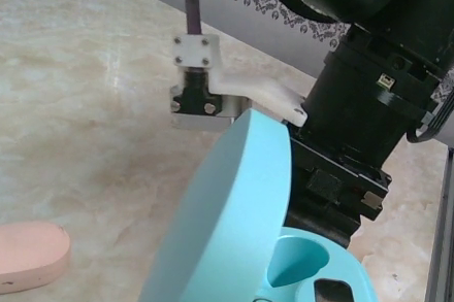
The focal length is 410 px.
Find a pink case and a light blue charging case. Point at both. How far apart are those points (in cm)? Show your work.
Pink case: pixel (20, 256), depth ≈ 24.3 cm
Light blue charging case: pixel (228, 254), depth ≈ 5.1 cm
Offset across the image ≈ 15.2 cm
Depth offset = 24.3 − 5.1 = 19.2 cm
Distance = √(offset across the image² + depth offset²) = √(15.2² + 19.2²) = 24.5 cm
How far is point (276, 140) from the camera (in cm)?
6.8
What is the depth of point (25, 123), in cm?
36.8
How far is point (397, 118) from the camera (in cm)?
20.3
